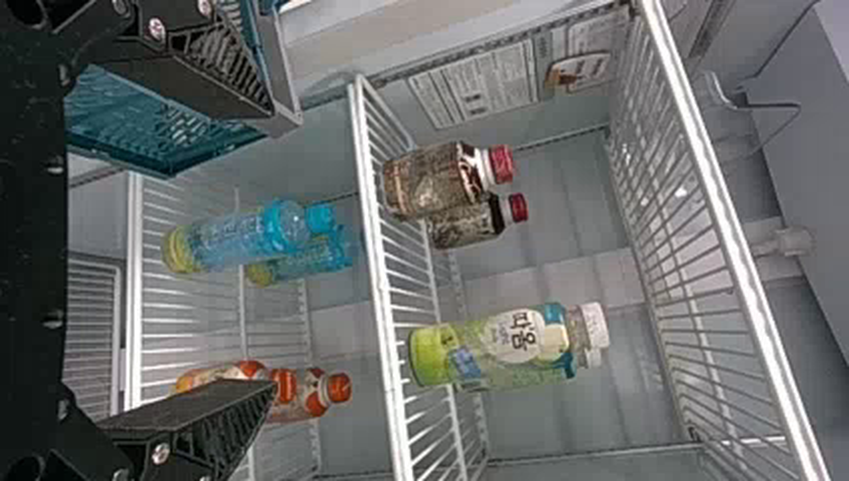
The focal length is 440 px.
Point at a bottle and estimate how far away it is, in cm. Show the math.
Position in the image: (467, 225)
Opposite edges: (431, 238), (525, 204)
Size in the image = sqrt((525 - 431)^2 + (238 - 204)^2) = 100 px
Real size ≈ 12.7 cm
Depth = focal length * real size / size in the image = 440 * 12.7 / 100 = 55.9 cm
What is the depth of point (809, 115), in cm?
50.4
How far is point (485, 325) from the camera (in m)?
0.394
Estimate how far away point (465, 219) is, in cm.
55.1
